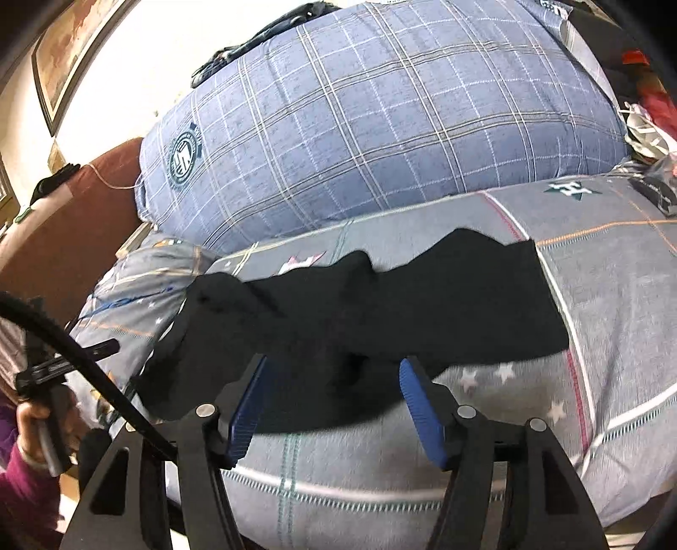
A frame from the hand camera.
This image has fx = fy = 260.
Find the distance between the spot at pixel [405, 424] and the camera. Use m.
0.173 m
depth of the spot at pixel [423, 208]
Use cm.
38.5 cm
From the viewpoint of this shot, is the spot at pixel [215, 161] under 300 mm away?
no
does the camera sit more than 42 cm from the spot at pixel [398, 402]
no
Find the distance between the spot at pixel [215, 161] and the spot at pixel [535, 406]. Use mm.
672 mm
